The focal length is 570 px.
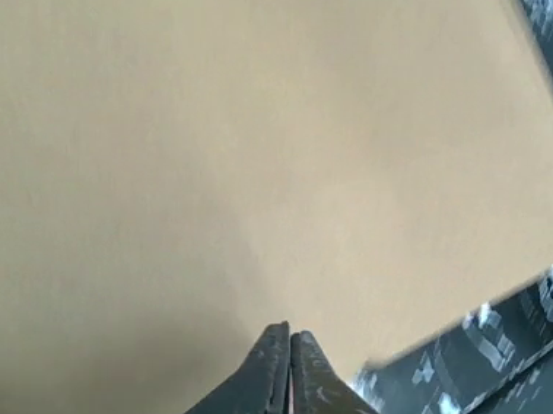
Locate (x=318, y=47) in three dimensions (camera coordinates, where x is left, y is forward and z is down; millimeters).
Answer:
(-20, 274, -74)

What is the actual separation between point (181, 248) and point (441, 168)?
14.4cm

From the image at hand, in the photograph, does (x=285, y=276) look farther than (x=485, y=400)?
No

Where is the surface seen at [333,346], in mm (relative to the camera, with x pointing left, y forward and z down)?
(-24, 237, 59)

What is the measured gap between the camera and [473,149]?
0.997 ft

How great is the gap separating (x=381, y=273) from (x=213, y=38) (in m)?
0.126

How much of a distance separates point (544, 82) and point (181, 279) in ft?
0.871

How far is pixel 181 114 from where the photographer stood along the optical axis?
23.5cm

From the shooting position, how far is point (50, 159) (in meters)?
0.210

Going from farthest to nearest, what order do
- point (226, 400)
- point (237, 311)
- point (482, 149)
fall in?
1. point (482, 149)
2. point (237, 311)
3. point (226, 400)

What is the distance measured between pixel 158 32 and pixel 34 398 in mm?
148

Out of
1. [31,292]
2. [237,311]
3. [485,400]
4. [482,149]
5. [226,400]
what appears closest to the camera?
[226,400]

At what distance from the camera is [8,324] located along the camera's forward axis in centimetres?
18.9

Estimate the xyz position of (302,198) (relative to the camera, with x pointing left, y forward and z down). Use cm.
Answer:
(-1.2, 25.0, -0.3)

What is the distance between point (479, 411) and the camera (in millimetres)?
265

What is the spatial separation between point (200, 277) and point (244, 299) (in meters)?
0.020

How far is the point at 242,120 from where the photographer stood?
0.810 feet

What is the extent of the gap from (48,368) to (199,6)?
0.517 ft

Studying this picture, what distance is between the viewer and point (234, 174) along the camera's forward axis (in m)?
0.239

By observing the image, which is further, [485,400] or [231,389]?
[485,400]

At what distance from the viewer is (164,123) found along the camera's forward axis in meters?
0.231

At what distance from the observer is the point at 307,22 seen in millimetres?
274

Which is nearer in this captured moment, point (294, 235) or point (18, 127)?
point (18, 127)
